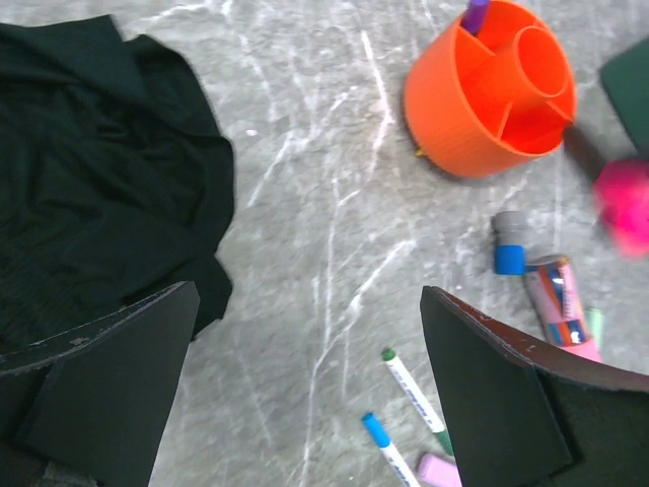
Need the left-right offset of the black cloth at pixel <118, 159> wrt the fingertips. Give it in centimetres. Answer in JSON. Count right as positive. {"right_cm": -13.7}
The round holder at pixel <490, 96> sits on which side of the fingers, left or right? Answer in JSON. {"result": "right"}
Right or left: which way to slide the gripper toward the purple marker at pixel <474, 15>? Answer in JSON. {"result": "right"}
